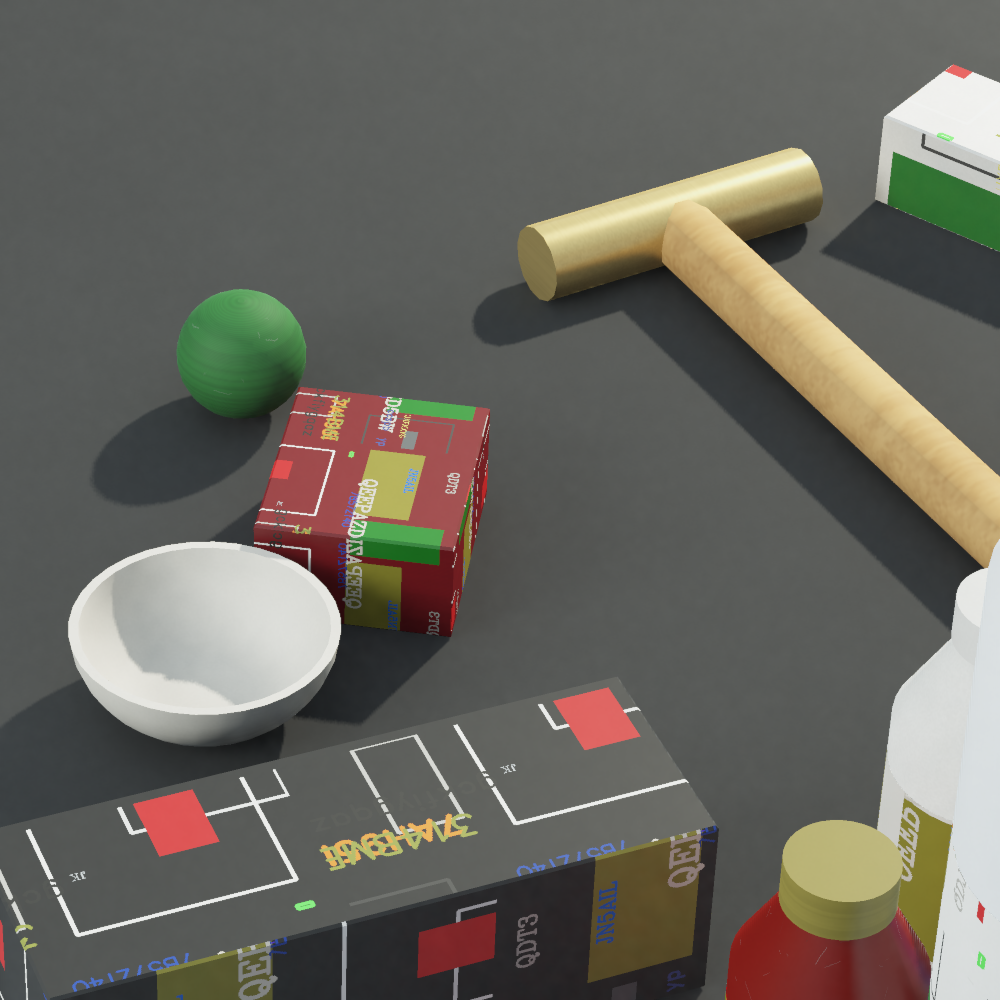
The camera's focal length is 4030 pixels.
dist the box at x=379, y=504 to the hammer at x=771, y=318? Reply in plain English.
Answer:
The hammer at x=771, y=318 lies at a distance from the box at x=379, y=504 of about 0.6 feet.
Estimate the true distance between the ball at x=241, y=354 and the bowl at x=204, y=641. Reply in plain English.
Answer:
The distance from the ball at x=241, y=354 to the bowl at x=204, y=641 is 0.4 feet.
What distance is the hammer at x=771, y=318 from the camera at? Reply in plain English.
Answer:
The camera is separated from the hammer at x=771, y=318 by 4.4 feet.
